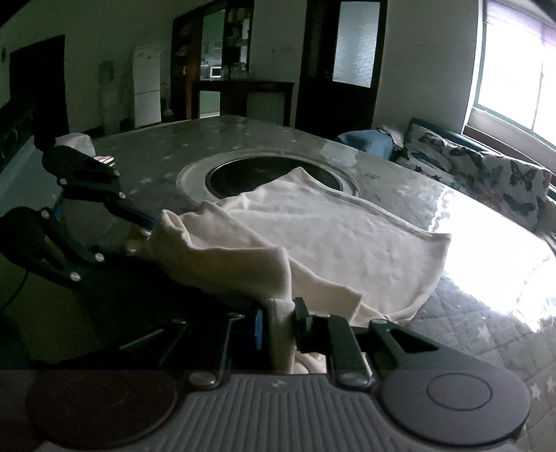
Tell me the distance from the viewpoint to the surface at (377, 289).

243mm

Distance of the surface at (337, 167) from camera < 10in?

no

